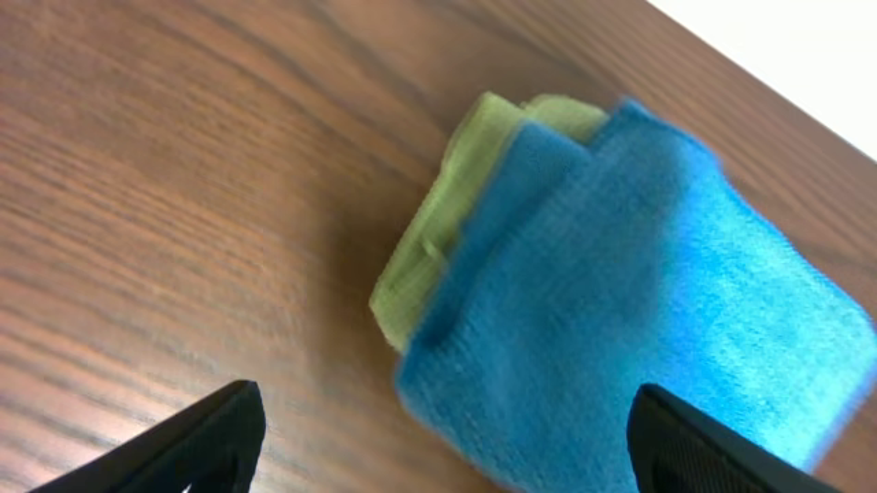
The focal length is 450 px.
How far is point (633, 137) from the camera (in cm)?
14.8
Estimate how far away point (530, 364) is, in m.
0.14
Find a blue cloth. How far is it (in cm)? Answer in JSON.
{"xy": [625, 282], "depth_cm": 14.3}
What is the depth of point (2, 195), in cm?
15.4
